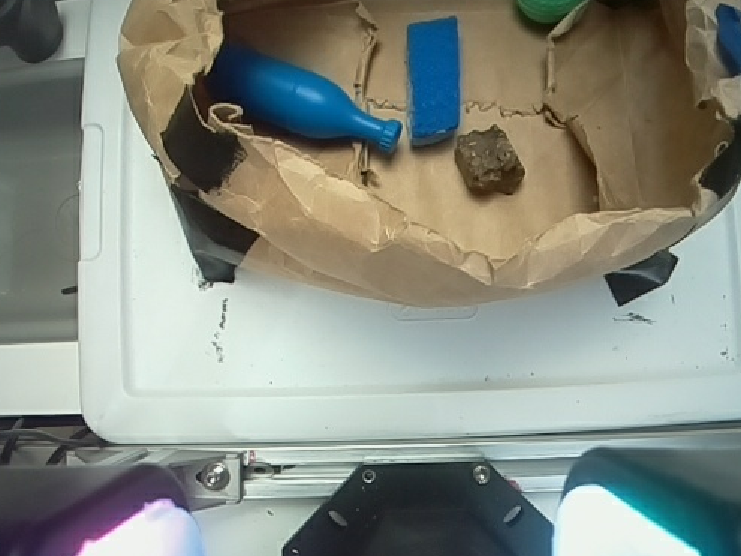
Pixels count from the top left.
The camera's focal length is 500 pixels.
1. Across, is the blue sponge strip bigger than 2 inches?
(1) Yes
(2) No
2
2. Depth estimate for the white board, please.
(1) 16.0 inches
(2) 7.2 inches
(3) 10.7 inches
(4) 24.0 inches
3
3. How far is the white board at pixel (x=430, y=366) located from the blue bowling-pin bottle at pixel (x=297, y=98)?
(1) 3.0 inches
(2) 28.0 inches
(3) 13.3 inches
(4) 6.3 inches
4
